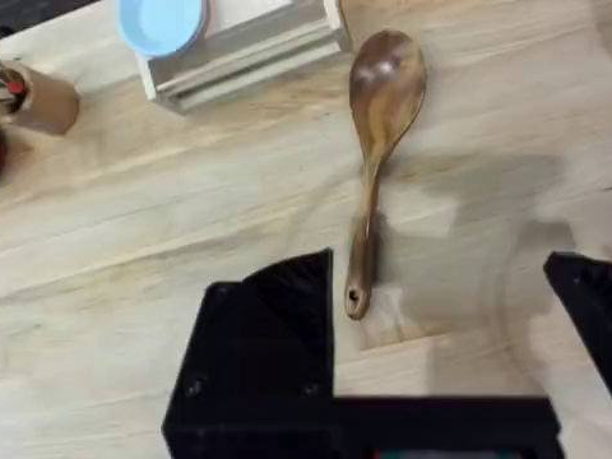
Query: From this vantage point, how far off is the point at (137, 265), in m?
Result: 0.490 m
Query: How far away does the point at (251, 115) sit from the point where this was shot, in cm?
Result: 46.3 cm
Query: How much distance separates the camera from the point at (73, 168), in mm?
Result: 513 mm
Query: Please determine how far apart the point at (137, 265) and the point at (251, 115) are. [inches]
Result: 7.6 in
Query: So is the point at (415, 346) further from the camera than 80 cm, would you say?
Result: nope
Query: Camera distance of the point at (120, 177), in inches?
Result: 19.6 in
